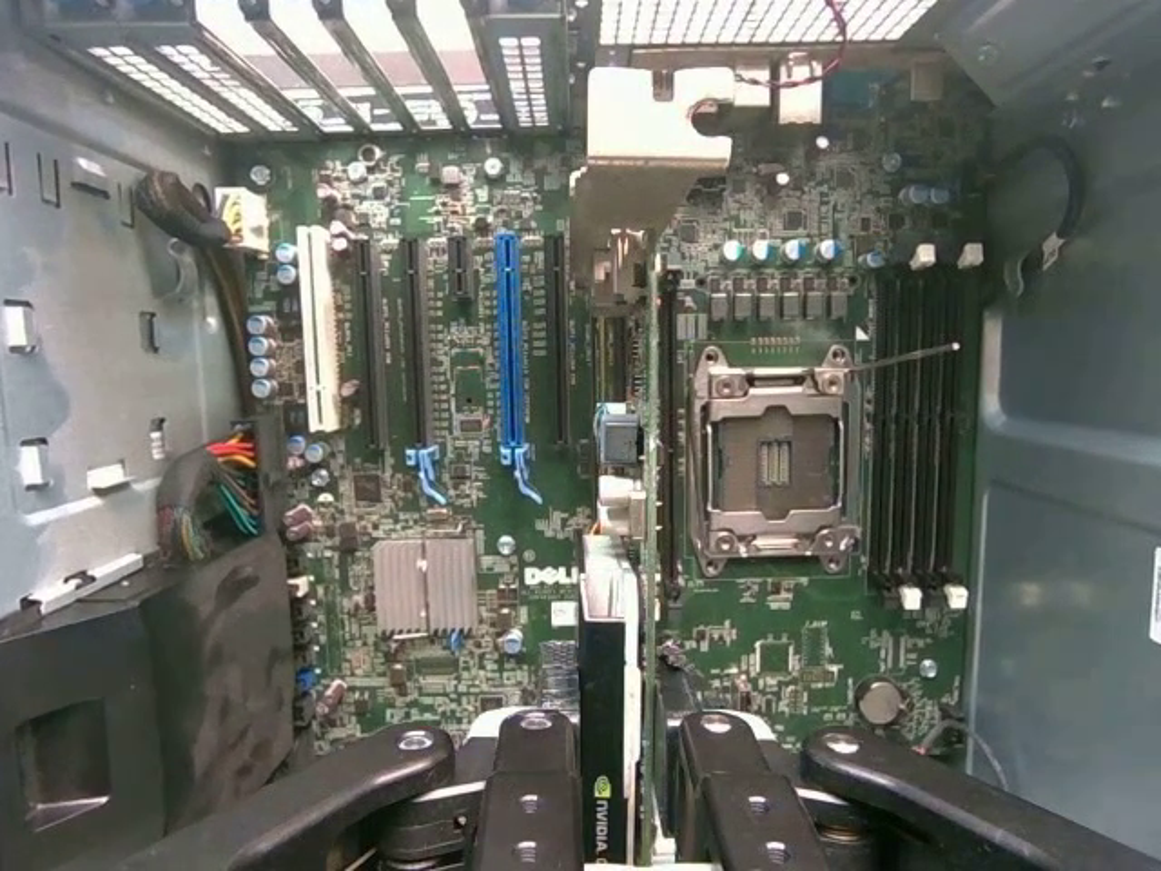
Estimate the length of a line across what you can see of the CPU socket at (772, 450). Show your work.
Actual size: about 8.4 cm
Edges: (771, 368), (774, 556)
Apparent size = sqrt((774 - 771)^2 + (556 - 368)^2) = 188 px
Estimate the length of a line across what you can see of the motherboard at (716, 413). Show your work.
Actual size: about 30.5 cm
Edges: (286, 432), (973, 402)
Apparent size = sqrt((973 - 286)^2 + (432 - 402)^2) = 688 px
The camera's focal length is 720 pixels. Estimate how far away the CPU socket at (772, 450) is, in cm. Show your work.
Depth = focal length * actual size / apparent size = 720 * 8.4 / 188 = 32.2 cm
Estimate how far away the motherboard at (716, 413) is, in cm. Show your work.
Depth = focal length * actual size / apparent size = 720 * 30.5 / 688 = 31.9 cm
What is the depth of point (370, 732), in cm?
33.3
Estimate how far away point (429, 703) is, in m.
0.333
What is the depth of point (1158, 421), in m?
0.222
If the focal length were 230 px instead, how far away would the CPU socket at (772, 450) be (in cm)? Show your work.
Depth = focal length * actual size / apparent size = 230 * 8.4 / 188 = 10.3 cm
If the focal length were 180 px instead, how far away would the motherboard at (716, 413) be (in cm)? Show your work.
Depth = focal length * actual size / apparent size = 180 * 30.5 / 688 = 8.0 cm
